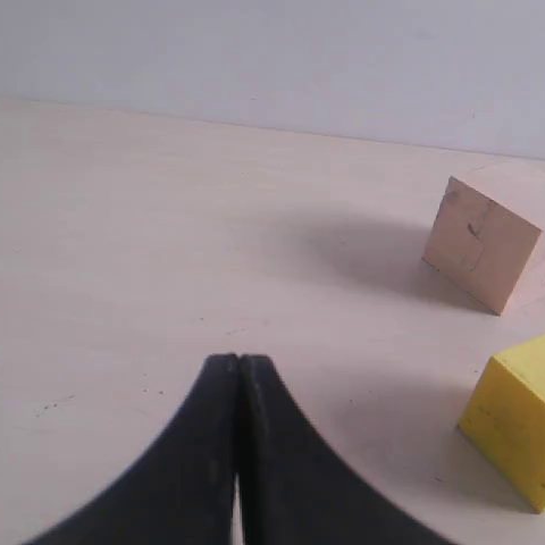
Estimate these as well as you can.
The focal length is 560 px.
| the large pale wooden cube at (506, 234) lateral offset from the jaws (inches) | right by 7.3 |
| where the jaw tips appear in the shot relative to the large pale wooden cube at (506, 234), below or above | below |
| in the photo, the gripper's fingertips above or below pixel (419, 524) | above |
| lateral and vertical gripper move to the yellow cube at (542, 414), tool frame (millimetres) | right by 145, then down by 99 |
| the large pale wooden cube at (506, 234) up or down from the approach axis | down |
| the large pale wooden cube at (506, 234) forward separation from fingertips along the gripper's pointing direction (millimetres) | 269 |
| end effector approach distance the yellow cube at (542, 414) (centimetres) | 12.5 |
